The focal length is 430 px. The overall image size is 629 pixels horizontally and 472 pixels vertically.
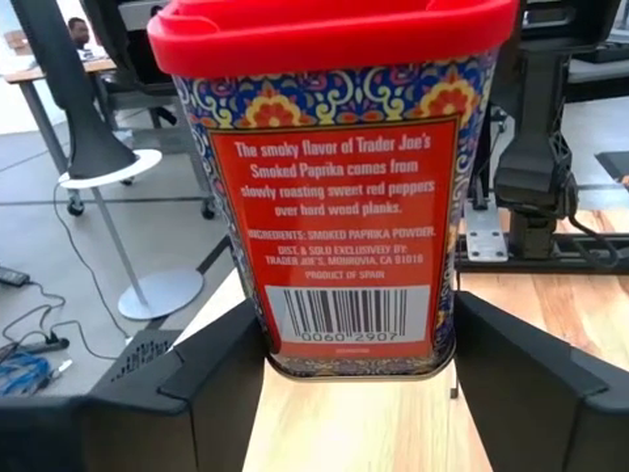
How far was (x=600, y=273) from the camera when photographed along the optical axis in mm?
531

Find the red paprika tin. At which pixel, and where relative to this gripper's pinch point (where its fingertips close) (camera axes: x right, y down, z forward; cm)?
(334,197), offset (-0.9, -2.6, -4.0)

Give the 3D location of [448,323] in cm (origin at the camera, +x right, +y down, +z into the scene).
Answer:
(2.8, 1.8, 8.8)

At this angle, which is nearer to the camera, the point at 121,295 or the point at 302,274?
the point at 302,274

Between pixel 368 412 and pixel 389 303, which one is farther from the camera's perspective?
pixel 368 412

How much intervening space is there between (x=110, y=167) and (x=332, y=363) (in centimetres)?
179.8

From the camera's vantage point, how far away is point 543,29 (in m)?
0.16

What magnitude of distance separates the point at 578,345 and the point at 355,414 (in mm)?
249

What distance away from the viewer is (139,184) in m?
3.57

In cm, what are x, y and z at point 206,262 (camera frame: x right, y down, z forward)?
(-57.6, 14.3, 228.3)

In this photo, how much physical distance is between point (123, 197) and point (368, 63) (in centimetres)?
363.3

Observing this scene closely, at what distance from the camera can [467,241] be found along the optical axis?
606mm

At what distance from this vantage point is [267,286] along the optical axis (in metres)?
0.08

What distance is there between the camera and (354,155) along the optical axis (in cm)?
6.4

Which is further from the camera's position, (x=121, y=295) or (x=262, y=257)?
(x=121, y=295)

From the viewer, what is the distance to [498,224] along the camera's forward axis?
630mm

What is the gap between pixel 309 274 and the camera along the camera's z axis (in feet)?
0.26

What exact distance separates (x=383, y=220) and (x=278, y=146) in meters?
0.02
